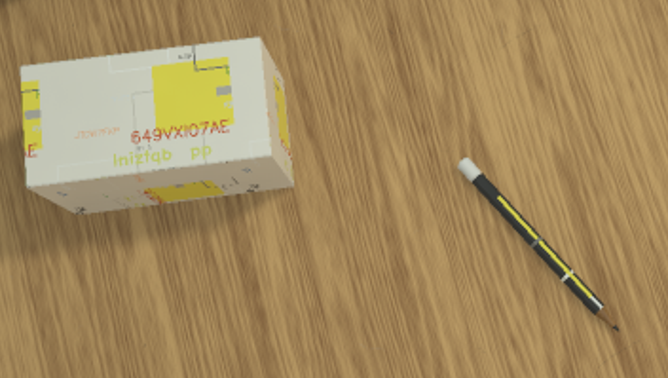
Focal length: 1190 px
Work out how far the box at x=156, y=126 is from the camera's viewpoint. That's 0.629m.
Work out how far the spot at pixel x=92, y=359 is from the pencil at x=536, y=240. About 0.257m, straight-line.
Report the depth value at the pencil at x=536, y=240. About 0.670m from the camera.
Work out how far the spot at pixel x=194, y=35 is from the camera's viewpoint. Approximately 0.724m.
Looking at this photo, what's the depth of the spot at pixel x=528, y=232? The camera is 0.671m from the spot at pixel x=528, y=232.
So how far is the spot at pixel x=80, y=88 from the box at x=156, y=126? I'd say 0.045m.
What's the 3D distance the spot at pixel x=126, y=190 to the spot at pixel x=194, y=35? Estimated: 0.114m.
